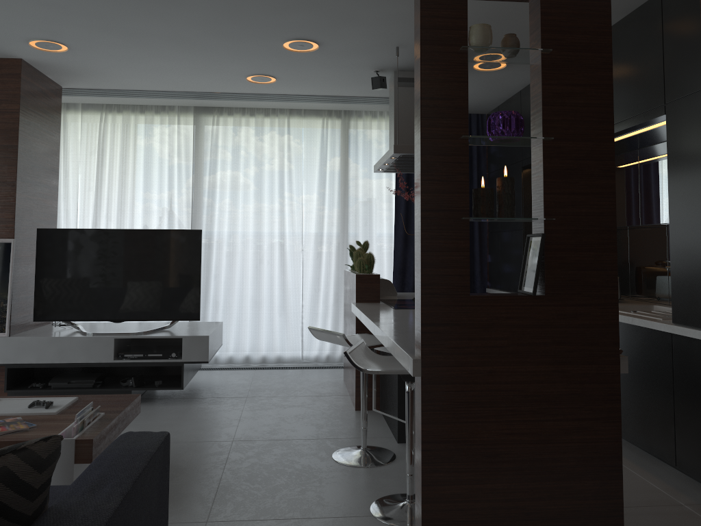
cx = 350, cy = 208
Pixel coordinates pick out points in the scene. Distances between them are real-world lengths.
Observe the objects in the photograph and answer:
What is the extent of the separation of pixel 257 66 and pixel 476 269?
119 inches

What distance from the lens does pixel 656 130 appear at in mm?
3653

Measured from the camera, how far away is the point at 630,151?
441 centimetres

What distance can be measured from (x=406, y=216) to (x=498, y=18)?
9.07ft

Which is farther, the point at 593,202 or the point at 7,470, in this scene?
the point at 593,202

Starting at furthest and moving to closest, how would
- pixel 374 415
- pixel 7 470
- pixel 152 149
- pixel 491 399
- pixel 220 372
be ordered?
pixel 152 149
pixel 220 372
pixel 374 415
pixel 491 399
pixel 7 470

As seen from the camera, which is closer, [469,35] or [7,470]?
[7,470]

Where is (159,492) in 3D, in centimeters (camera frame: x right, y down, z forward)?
(-62, 92, 197)

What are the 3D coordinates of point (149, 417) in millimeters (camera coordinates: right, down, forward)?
(-1360, 1411, 4094)

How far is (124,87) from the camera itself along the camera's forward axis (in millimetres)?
5307

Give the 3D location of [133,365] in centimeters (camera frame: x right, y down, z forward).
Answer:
(-157, 113, 439)

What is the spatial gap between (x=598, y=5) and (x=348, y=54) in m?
2.36

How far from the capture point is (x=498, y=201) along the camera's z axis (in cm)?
220

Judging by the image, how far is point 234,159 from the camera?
6038 mm

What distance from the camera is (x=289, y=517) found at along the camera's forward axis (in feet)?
8.45

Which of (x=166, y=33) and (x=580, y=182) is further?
(x=166, y=33)

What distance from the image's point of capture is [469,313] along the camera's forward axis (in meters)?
2.13

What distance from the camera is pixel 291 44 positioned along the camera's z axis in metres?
4.17

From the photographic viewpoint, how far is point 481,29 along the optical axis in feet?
7.13

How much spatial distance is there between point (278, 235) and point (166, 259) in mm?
1593

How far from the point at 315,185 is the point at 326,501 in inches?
149

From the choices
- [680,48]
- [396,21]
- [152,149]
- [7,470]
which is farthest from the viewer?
[152,149]

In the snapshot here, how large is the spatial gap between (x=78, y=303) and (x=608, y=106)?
3970 mm
